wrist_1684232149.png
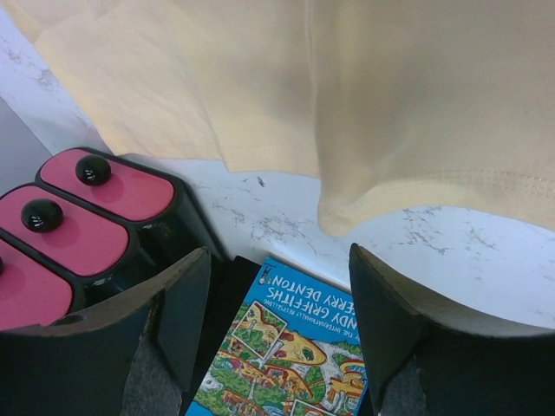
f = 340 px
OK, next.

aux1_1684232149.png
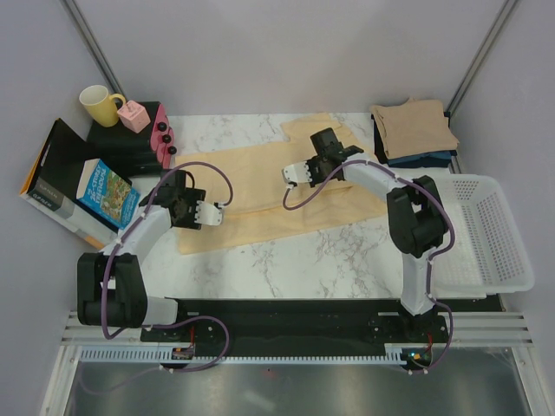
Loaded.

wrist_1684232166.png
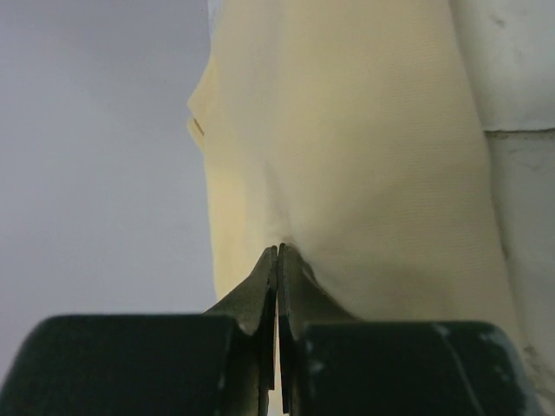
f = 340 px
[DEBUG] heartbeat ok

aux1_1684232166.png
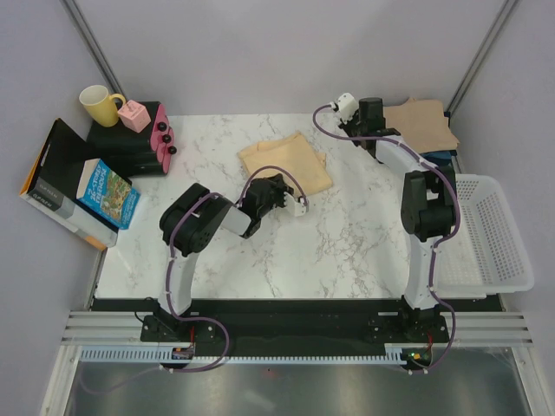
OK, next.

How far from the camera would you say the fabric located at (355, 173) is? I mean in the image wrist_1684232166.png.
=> approx. 11.6cm
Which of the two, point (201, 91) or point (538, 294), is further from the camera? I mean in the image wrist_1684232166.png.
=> point (201, 91)
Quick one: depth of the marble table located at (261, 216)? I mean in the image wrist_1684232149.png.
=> approx. 29.7cm
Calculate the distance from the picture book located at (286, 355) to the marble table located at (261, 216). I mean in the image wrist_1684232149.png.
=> approx. 12.7cm
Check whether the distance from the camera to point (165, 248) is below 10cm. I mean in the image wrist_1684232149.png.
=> no
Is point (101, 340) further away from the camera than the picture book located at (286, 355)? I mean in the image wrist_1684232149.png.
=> no
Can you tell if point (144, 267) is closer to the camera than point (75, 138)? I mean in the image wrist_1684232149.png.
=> yes
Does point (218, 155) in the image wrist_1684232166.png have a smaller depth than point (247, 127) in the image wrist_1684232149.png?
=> no
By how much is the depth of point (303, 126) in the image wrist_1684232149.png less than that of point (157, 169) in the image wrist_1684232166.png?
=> 22.7cm
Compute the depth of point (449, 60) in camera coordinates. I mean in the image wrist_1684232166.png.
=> approx. 9.1cm
